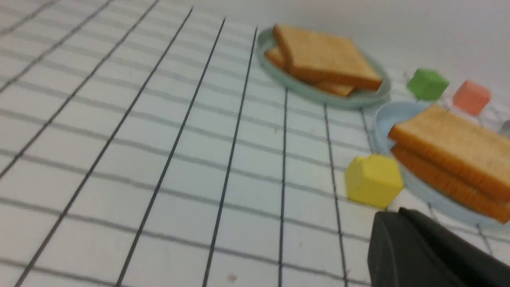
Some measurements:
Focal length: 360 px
Q: To grasp the yellow block, what opening width is needed? Roughly is fine. Tell me briefly.
A: The breadth of the yellow block is about 5 cm.
Q: Which has the larger depth value, the yellow block or the sandwich plate? Use a full sentence.
A: In this photo, of the yellow block and the sandwich plate, the more distant one is the sandwich plate.
